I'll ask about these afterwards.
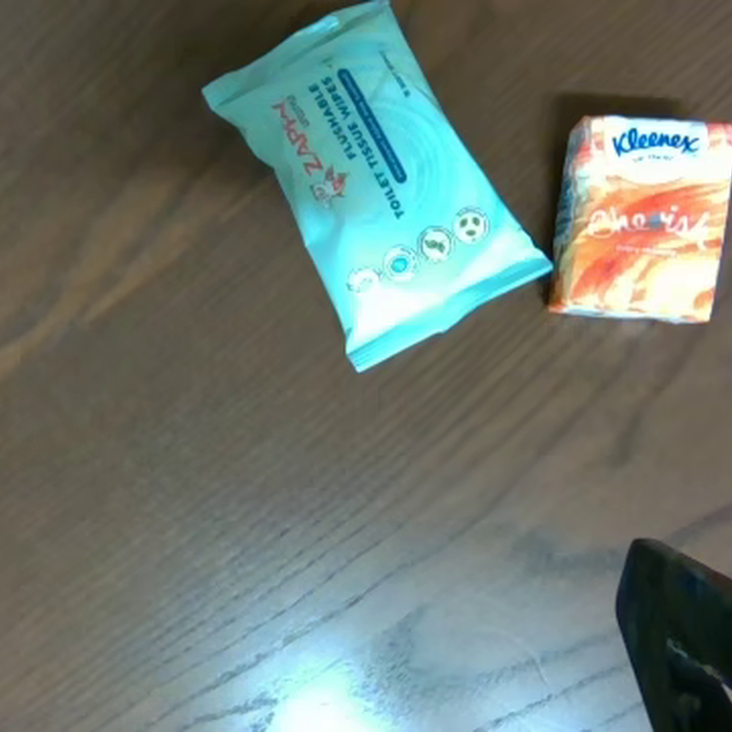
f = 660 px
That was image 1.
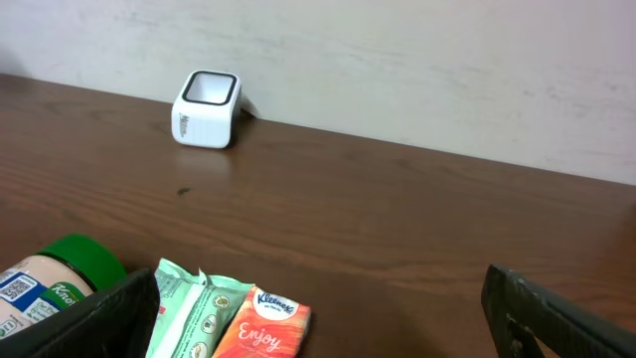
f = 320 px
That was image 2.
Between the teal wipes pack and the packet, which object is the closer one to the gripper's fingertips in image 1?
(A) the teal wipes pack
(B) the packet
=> A
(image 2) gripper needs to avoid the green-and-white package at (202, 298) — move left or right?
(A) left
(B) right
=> B
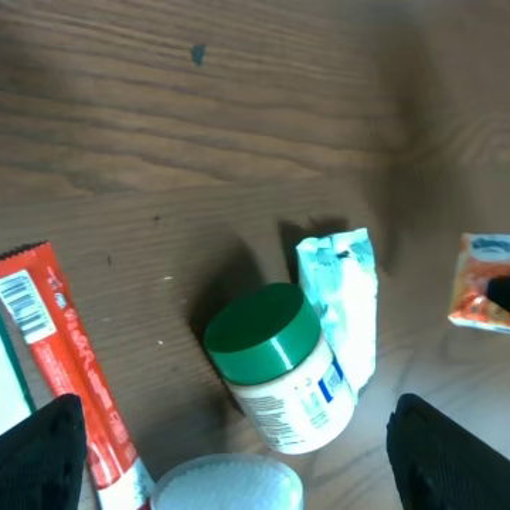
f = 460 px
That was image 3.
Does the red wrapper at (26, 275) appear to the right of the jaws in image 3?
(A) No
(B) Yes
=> A
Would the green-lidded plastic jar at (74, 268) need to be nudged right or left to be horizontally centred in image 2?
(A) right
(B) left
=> A
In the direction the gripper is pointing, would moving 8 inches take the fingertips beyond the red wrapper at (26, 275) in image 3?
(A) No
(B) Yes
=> B
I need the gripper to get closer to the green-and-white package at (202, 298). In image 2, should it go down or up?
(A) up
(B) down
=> B
